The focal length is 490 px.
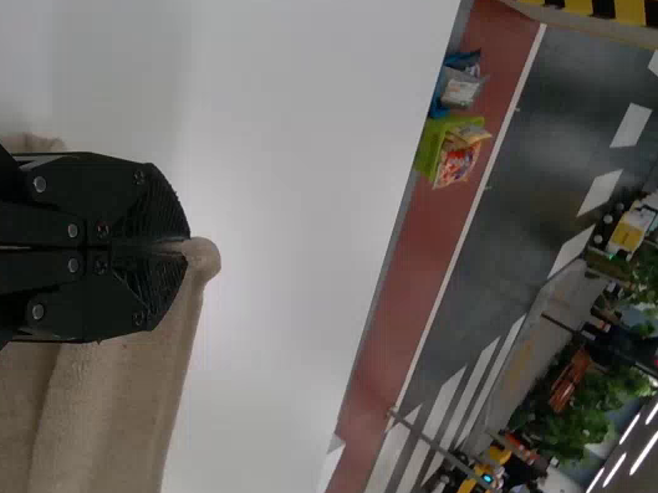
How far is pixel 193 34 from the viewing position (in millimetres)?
289

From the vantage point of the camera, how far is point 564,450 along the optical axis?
10020 mm

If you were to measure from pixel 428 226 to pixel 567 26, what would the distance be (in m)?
1.220

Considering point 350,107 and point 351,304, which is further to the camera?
point 351,304

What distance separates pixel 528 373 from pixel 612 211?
327.2cm

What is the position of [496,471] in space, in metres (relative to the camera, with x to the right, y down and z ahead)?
(2.726, 3.660, 7.772)

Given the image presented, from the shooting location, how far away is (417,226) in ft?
8.531

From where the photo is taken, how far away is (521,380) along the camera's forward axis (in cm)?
860.5

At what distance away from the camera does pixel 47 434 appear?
30.3 cm

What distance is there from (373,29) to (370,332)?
2459 mm

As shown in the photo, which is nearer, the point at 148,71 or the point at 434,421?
the point at 148,71

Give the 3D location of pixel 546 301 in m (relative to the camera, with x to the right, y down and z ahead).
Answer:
(3.016, 0.759, 6.627)

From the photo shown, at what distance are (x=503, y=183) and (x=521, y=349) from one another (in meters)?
4.578

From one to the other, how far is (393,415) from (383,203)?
11.252 ft

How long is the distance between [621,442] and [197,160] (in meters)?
13.773

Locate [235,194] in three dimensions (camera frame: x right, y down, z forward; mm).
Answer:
(-70, -39, 372)

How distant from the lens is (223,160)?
34.9 centimetres

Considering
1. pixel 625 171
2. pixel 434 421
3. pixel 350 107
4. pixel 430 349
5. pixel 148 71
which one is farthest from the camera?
pixel 625 171

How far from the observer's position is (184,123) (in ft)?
1.026

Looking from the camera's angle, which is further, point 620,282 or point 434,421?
point 620,282

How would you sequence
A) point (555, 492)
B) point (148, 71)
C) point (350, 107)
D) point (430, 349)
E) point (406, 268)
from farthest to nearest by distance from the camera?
1. point (555, 492)
2. point (430, 349)
3. point (406, 268)
4. point (350, 107)
5. point (148, 71)

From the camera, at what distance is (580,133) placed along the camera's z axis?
4410 mm

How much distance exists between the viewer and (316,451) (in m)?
0.713
